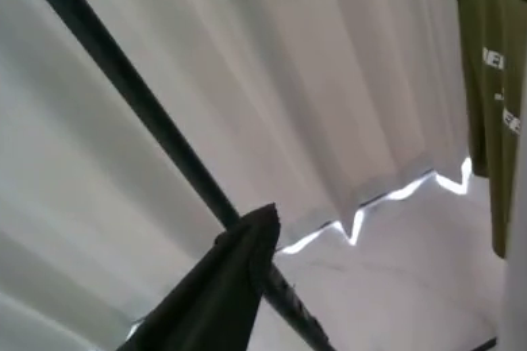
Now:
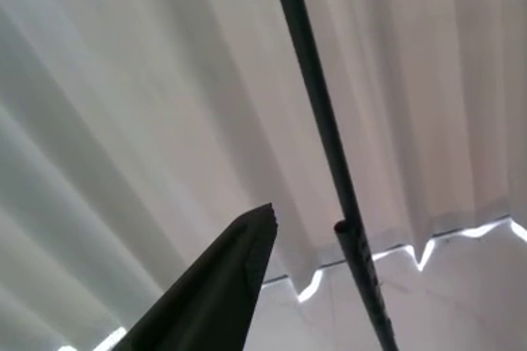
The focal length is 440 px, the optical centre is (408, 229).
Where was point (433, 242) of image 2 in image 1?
[361, 212]
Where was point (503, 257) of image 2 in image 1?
[434, 213]
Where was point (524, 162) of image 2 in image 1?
[435, 112]
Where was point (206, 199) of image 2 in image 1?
[95, 223]
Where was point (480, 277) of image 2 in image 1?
[415, 239]
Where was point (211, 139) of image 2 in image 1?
[77, 156]
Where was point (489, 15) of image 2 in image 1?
out of view
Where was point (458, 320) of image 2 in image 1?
[401, 288]
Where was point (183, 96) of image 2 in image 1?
[23, 113]
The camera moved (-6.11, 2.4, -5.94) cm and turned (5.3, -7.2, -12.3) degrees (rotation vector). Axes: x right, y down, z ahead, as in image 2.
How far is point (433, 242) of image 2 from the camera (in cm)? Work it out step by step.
Match in image 1: (361, 212)
Lens distortion: small
With the camera's turn undone = (361, 212) rotated by (-5.3, 7.2, 12.3) degrees = (416, 249)
Disparity in x = 416 − 433 = -17 px
Pixels from centre = 416 − 408 = 8 px
Depth = (focal length × move right − pixels from centre × move ahead) ÷ disparity = (440 × (-6.11) − 8 × (-5.94)) ÷ (-17) = (-2688.4 − (-47.52)) ÷ (-17) = -2640.88 ÷ (-17) = 155.3 cm
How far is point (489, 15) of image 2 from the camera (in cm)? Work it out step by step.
Match in image 1: out of view, so can't triangulate
Estimated depth ≈ 110.3 cm
